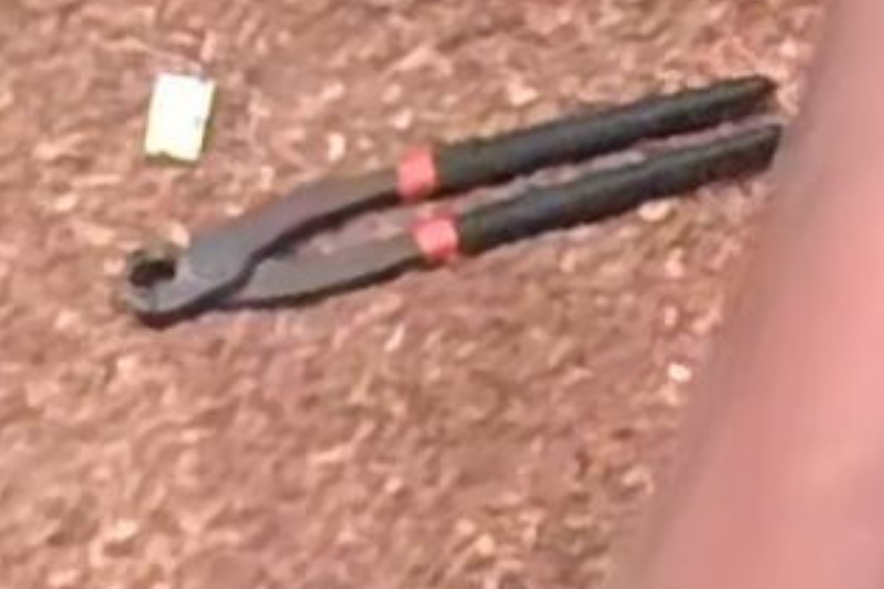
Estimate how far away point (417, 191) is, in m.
0.68
